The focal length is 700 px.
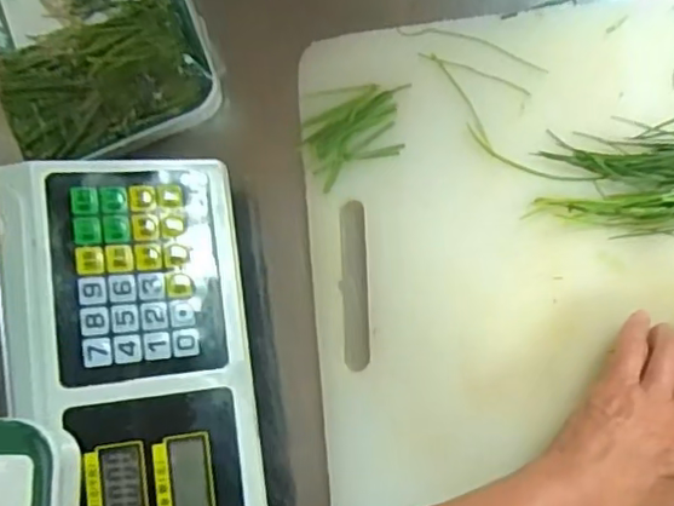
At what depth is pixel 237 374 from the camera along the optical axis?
0.42m

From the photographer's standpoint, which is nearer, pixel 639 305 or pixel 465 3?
pixel 639 305

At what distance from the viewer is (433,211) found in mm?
435

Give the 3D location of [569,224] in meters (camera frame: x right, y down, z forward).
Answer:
(0.142, -0.017, 0.408)

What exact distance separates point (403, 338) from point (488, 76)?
0.579ft

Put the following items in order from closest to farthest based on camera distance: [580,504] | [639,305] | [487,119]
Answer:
[580,504] < [639,305] < [487,119]

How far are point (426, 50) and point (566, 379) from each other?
0.23 meters

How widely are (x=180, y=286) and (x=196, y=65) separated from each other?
15.4 centimetres

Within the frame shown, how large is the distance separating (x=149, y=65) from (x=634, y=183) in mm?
323

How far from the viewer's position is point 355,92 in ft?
1.56

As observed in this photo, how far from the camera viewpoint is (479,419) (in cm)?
40.6

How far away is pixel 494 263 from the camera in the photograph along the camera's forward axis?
1.364ft

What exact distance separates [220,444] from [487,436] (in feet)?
0.51

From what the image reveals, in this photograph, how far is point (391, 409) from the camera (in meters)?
0.42

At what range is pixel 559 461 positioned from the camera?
1.087 feet

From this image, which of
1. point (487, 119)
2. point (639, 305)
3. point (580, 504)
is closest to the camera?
point (580, 504)

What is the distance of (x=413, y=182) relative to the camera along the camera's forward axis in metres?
0.45

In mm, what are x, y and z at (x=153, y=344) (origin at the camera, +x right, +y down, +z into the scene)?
(-101, 53, 422)

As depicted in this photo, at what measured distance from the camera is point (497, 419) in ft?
1.32

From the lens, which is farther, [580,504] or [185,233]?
[185,233]

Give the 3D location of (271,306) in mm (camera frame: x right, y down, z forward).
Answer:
(-41, 38, 493)

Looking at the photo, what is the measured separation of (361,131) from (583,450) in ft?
0.81

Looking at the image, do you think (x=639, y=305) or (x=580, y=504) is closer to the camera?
(x=580, y=504)
